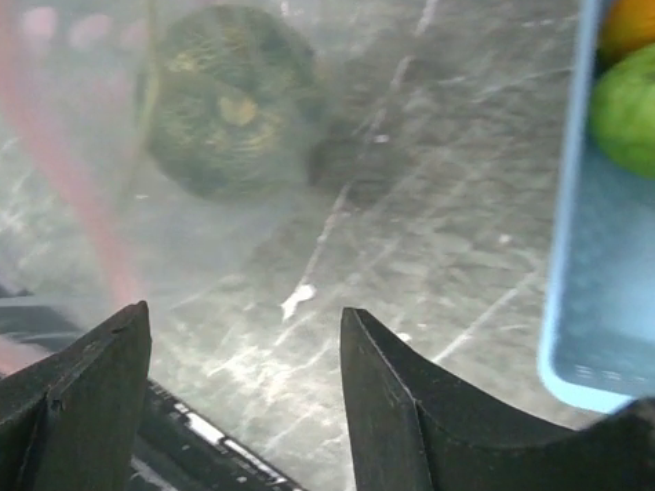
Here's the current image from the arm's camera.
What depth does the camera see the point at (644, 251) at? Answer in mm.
378 mm
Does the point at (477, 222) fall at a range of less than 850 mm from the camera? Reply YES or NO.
YES
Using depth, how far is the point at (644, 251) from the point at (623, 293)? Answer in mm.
28 mm
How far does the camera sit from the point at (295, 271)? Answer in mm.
456 mm
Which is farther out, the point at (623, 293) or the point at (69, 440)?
the point at (623, 293)
